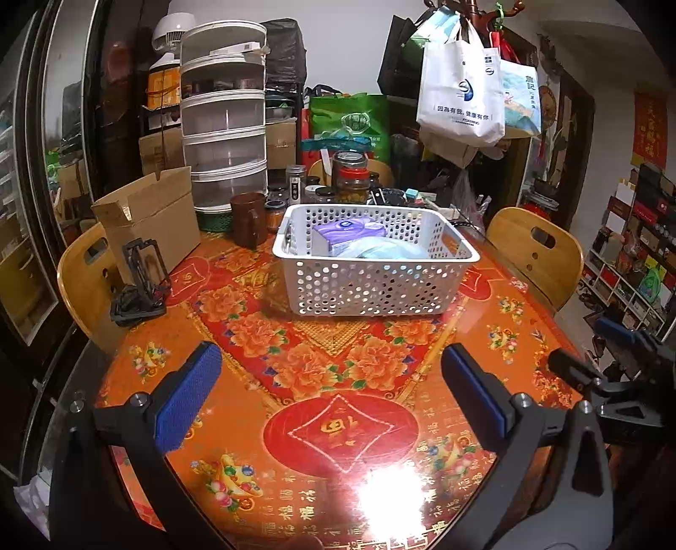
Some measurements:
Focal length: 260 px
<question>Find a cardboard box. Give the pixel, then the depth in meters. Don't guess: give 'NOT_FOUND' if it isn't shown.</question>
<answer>column 148, row 220, 0.40 m</answer>
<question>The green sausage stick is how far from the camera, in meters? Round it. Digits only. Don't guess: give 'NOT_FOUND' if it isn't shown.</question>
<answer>NOT_FOUND</answer>
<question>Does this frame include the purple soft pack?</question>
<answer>yes</answer>
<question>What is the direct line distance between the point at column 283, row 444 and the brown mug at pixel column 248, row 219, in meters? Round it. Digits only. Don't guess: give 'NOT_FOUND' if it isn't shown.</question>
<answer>0.47</answer>
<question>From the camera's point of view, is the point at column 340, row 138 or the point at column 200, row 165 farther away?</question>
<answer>point at column 340, row 138</answer>
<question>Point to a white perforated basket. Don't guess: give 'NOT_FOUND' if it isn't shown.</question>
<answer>column 372, row 283</answer>
